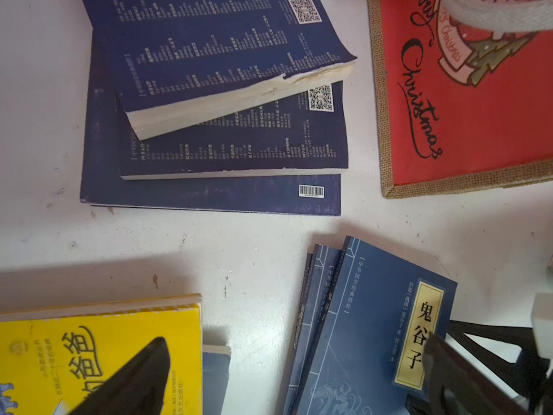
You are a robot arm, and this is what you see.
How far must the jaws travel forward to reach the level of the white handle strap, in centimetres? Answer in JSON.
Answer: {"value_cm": 11.4}
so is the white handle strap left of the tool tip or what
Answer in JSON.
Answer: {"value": false}
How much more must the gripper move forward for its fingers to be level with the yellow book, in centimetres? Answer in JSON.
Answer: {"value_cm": 3.3}
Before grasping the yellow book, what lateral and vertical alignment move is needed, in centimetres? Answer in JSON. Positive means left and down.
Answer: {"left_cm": 16.6, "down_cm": 6.1}
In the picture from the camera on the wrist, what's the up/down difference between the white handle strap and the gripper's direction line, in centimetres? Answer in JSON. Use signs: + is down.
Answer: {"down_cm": -11.1}
